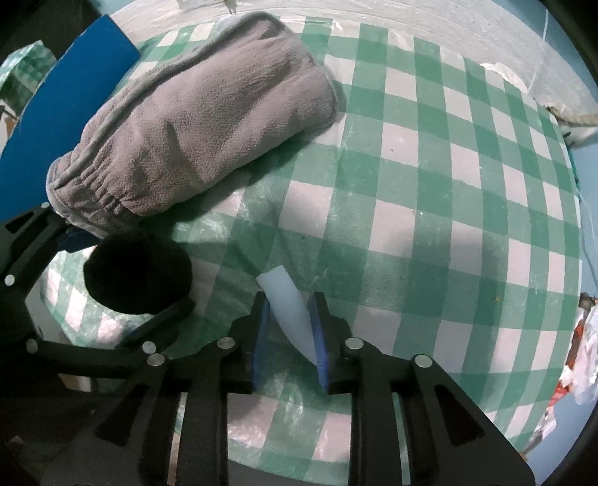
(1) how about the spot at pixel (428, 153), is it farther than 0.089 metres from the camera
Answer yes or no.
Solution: Yes.
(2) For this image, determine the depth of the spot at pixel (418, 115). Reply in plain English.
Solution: Estimated at 0.152 metres.
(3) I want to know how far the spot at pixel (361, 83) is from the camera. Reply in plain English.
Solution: Its depth is about 0.162 metres.
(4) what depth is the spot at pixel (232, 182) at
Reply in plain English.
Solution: The camera is 0.161 metres from the spot at pixel (232, 182).
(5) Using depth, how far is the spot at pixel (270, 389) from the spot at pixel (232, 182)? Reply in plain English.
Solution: 0.142 metres or so.
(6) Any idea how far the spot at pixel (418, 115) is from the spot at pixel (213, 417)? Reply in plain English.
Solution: About 0.227 metres apart.
